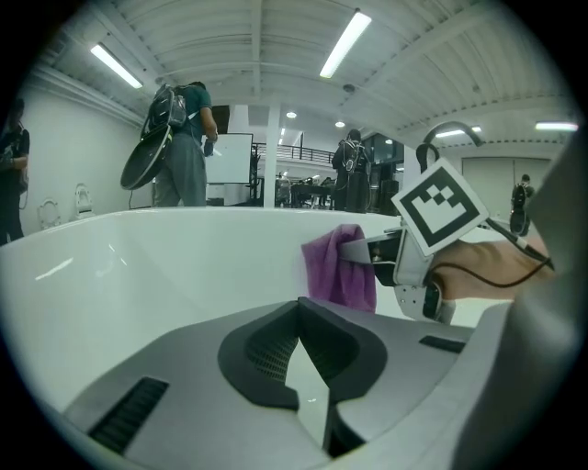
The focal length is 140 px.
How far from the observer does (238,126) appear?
259.9 cm

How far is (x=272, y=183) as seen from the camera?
2.604 m

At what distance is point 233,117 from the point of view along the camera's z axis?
7.510 ft

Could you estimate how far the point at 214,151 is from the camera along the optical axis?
78.63 inches

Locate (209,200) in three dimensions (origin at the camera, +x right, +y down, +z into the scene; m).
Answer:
(-2.155, -0.804, 3.140)

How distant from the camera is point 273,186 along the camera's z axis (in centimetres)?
262.3

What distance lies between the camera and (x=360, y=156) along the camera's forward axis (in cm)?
161.5

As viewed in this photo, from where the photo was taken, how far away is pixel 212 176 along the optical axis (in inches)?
82.65

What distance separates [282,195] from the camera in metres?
4.997

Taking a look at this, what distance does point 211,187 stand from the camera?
3194 millimetres
